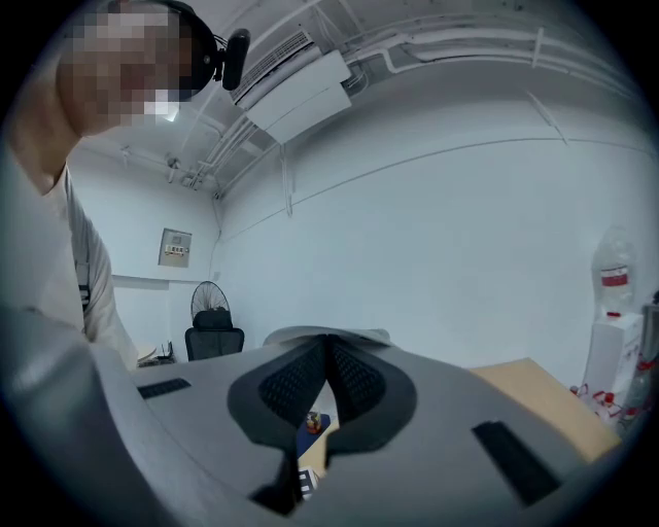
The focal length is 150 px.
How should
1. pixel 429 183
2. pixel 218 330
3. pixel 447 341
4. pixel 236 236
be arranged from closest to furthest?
pixel 447 341 < pixel 429 183 < pixel 218 330 < pixel 236 236

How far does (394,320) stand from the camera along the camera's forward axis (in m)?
0.886

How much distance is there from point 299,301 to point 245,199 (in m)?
1.753

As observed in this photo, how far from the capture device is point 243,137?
1.464 m

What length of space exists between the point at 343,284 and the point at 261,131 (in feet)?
7.343

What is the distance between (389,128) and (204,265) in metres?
3.047

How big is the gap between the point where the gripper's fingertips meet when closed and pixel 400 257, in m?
0.929

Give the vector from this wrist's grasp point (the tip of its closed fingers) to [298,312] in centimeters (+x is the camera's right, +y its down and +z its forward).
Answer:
(-27.0, 39.1, 116.5)

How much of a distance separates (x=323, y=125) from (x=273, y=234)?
1.382 m

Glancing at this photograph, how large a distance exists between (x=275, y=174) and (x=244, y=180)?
0.806 meters

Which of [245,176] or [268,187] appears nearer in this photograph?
[268,187]

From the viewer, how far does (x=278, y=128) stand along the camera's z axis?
123.3 cm

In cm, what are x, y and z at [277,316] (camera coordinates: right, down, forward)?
(-50.7, 53.7, 139.3)

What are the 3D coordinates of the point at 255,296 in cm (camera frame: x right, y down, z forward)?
(-82.8, 40.6, 160.1)

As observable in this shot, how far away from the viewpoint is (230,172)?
207.0cm

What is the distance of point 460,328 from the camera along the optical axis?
2.240ft

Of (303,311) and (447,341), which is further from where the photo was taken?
(303,311)

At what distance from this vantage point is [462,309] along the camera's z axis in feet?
2.282

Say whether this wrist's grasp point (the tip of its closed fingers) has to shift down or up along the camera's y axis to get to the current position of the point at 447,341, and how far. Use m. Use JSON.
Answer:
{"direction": "down", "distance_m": 0.412}

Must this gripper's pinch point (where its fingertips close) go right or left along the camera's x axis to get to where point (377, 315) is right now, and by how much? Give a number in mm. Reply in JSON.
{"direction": "right", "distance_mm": 308}

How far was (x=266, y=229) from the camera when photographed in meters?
1.646

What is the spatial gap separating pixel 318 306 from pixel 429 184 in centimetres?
117.5

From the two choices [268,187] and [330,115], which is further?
[268,187]

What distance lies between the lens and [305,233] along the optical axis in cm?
133.6

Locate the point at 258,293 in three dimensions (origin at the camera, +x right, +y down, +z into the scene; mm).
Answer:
(-776, 363, 1576)

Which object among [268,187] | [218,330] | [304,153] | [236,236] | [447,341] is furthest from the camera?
[236,236]

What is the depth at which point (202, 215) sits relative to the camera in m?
2.173
